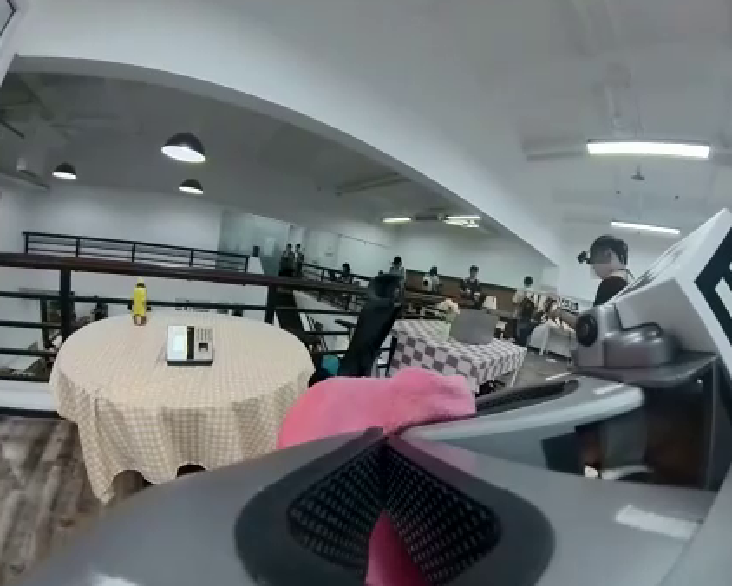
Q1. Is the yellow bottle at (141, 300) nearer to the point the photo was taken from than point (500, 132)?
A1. yes

